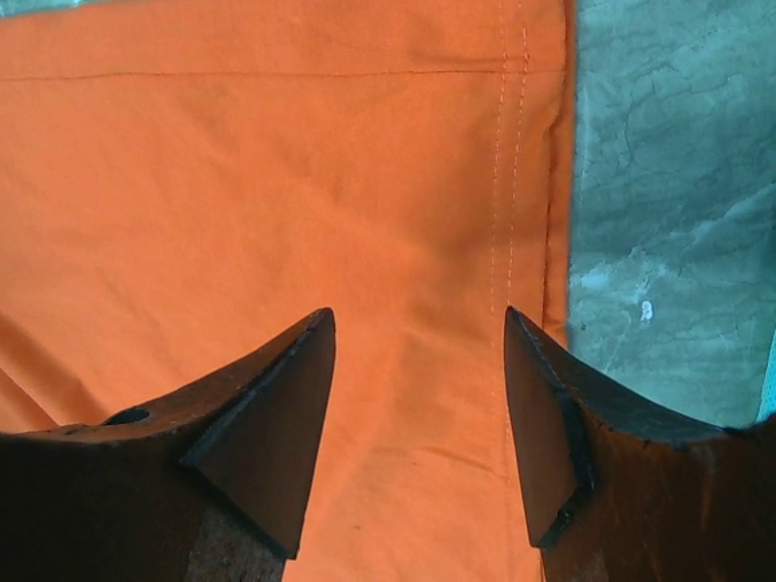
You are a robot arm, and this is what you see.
Q1. Robot, how far forward along the gripper's pointing direction is the cloth @ (232, 158) from your fingertips (millimetres)? A rough figure will do. Return JSON.
A1. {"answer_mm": 70}

Q2. Estimate how far the cloth @ (232, 158) sits to the left or right of the gripper tips. (in millimetres) A rough figure will do. Return JSON. Count right as positive.
A2. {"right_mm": -70}

